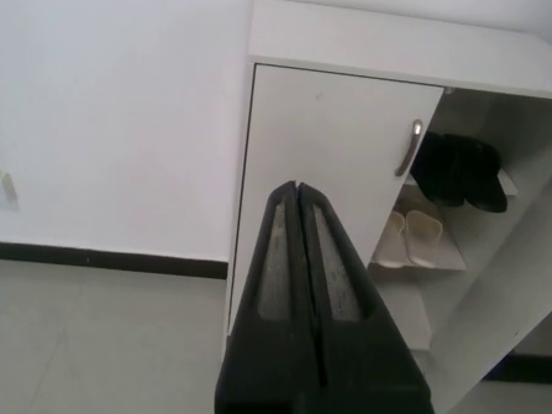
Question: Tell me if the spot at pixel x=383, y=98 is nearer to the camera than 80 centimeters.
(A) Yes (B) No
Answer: A

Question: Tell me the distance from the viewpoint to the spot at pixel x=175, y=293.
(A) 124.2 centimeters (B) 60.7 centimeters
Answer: A

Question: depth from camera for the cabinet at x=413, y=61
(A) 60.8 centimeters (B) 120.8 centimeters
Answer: A

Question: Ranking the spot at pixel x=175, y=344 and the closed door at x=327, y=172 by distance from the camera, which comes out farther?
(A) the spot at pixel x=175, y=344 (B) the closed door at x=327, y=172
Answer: A

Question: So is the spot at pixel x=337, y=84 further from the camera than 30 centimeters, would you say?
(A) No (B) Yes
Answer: B

